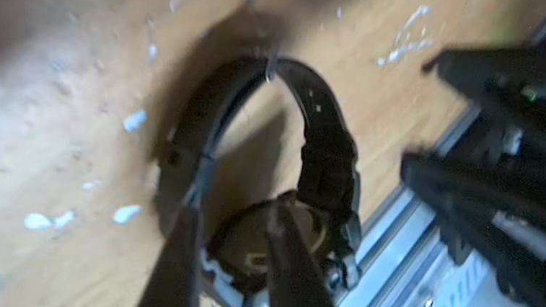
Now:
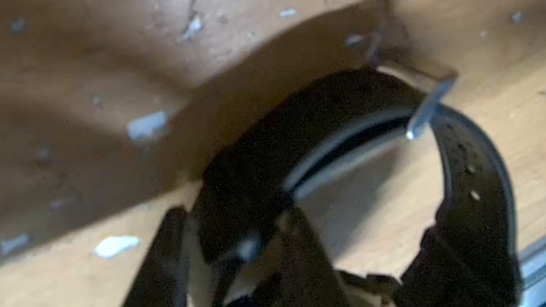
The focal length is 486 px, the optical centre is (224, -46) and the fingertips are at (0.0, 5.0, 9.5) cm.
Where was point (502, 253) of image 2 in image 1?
[341, 132]
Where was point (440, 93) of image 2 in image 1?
[276, 51]
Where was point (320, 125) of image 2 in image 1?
[220, 94]
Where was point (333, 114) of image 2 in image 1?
[226, 85]
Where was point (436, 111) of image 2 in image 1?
[278, 62]
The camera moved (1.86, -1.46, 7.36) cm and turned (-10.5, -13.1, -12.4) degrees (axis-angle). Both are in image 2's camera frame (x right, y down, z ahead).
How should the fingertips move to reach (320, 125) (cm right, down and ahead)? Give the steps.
In image 1: (220, 94)
Lens distortion: small
Without the rotation = (220, 94) rotated by (10.5, 13.1, 12.4) degrees = (310, 11)
Disparity in y = 11 − 125 = -114 px
Pixels from centre = 11 − (-46) = 57 px
Depth = (focal length × move down − pixels from centre × move ahead) / disparity = (486 × (-1.46) − 57 × 7.36) / (-114) = (-709.56 − 419.52) / (-114) = -1129.08 / (-114) = 9.9 cm
Right of the camera ≈ 1.9 cm
Down from the camera ≈ 3.3 cm
From the fingertips = (right, down, depth) − fingertips = (1.9, 3.3, 9.9) − (0.0, 5.0, 9.5) = (1.9, -1.7, 0.4) cm
Between the fingers? maybe
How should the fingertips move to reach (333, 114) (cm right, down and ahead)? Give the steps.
In image 1: (226, 85)
Lens distortion: small
Without the rotation = (226, 85) rotated by (10.5, 13.1, 12.4) degrees = (318, 4)
Disparity in y = 4 − 114 = -110 px
Pixels from centre = 4 − (-46) = 50 px
Depth = (focal length × move down − pixels from centre × move ahead) / disparity = (486 × (-1.46) − 50 × 7.36) / (-110) = (-709.56 − 368) / (-110) = -1077.56 / (-110) = 9.8 cm
Right of the camera ≈ 2.2 cm
Down from the camera ≈ 3.0 cm
From the fingertips = (right, down, depth) − fingertips = (2.2, 3.0, 9.8) − (0.0, 5.0, 9.5) = (2.2, -2.0, 0.3) cm
Between the fingers? maybe
